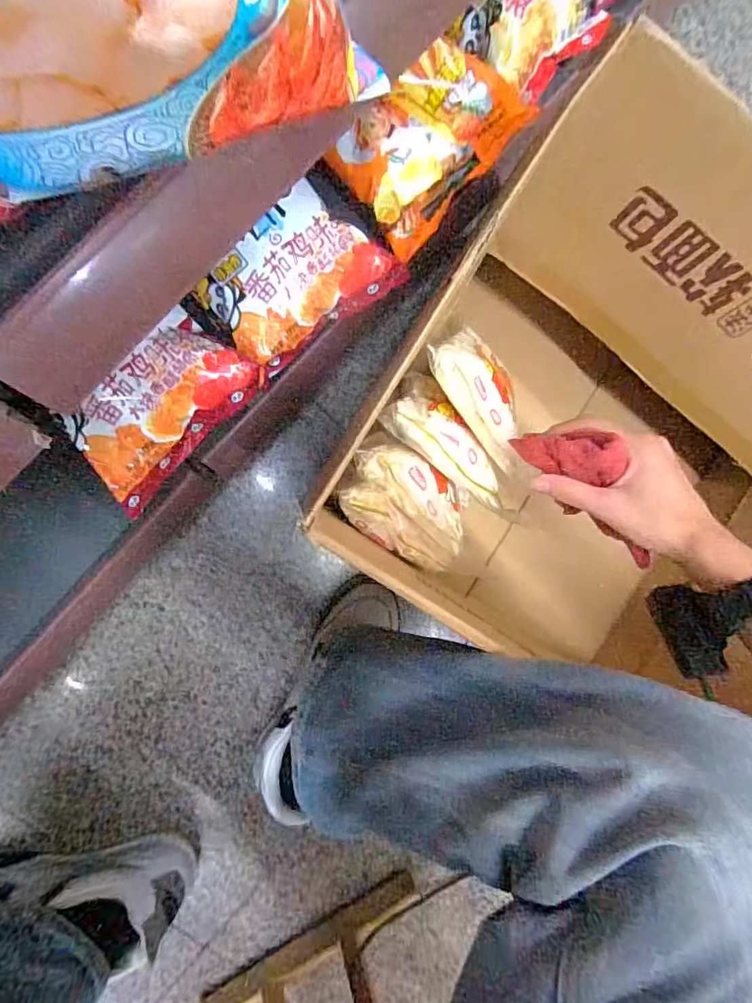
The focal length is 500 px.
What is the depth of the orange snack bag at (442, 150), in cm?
43.2
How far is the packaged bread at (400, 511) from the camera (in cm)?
48.3
